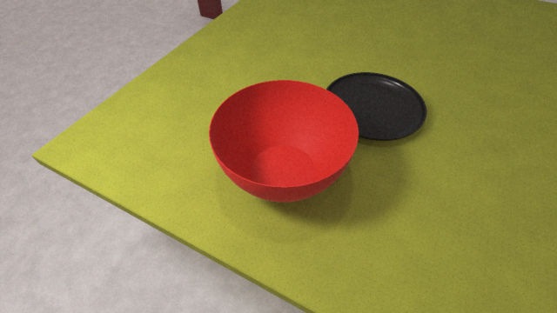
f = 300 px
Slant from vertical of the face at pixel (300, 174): 90°
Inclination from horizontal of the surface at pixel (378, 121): 0°
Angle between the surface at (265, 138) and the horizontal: 49°
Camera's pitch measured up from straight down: 39°
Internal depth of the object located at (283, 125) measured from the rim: 11.1 centimetres
